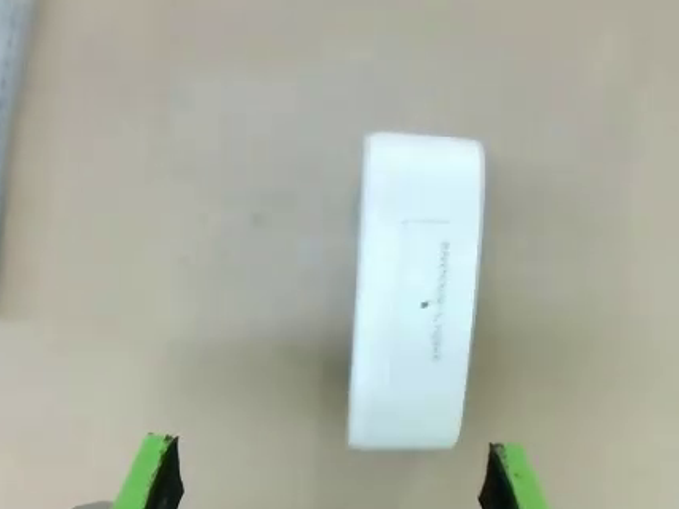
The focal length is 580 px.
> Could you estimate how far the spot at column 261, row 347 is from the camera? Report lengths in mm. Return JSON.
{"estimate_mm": 299}
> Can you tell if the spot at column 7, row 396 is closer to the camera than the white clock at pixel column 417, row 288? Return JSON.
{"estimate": false}
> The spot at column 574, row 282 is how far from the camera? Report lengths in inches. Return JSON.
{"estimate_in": 11.6}
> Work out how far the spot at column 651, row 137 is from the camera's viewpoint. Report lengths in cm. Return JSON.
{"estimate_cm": 28.7}
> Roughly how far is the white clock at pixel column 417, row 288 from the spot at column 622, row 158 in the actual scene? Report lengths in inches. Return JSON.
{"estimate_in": 5.9}
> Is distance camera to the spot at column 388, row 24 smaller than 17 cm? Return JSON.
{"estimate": false}
